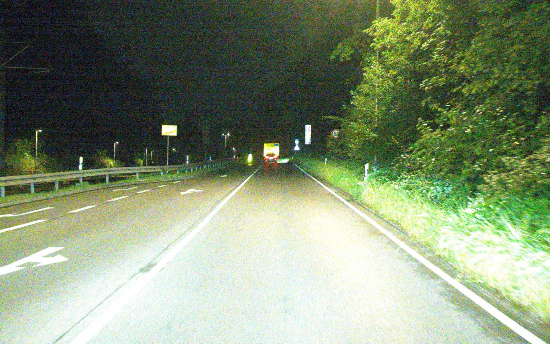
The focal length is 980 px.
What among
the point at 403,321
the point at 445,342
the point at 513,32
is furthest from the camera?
the point at 513,32

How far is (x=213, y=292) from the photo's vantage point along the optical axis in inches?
411

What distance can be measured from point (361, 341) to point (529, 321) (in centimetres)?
175

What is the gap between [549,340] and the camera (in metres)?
7.90

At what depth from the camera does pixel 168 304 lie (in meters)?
9.66

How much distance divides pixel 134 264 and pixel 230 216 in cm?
946

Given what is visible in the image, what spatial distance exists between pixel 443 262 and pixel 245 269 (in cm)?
285

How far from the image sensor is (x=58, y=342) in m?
7.66

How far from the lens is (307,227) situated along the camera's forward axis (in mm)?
19041

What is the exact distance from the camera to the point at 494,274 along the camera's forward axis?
11.5 meters

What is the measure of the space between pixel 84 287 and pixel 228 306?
200 centimetres

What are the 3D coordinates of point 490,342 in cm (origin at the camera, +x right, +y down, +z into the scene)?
(173, 138, 781)

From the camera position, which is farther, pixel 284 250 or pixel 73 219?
pixel 73 219

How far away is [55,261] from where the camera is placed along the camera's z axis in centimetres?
1334

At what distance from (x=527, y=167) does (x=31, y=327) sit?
28.4ft

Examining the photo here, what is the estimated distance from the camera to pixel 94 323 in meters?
8.47

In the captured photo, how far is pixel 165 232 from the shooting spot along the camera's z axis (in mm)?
18356

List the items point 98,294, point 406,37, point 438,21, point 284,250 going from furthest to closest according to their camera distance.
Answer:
point 406,37
point 438,21
point 284,250
point 98,294

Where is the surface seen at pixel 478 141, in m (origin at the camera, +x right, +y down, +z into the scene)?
(3.43, -0.46, 16.41)

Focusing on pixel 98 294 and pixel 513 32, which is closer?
pixel 98 294

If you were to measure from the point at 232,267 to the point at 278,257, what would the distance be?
56.5 inches

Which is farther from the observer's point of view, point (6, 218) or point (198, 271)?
point (6, 218)

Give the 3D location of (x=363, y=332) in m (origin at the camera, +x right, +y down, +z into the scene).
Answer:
(0.75, 1.36, 8.18)
